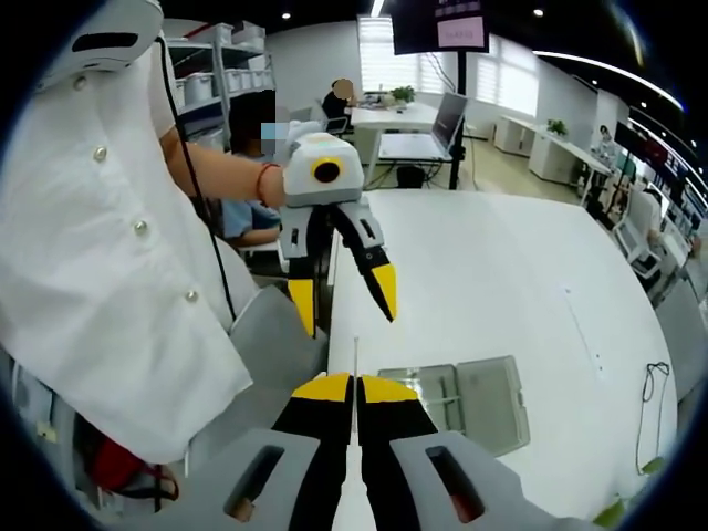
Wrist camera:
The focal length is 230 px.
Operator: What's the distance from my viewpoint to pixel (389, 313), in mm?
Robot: about 206 millimetres
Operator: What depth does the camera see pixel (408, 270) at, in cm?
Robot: about 50.1 centimetres
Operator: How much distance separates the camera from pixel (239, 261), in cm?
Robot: about 30.4 centimetres
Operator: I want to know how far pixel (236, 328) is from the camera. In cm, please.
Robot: about 25.3 centimetres
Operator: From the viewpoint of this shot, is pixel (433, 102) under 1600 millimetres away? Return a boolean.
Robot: false
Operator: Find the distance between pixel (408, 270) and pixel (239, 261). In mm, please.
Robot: about 343 millimetres
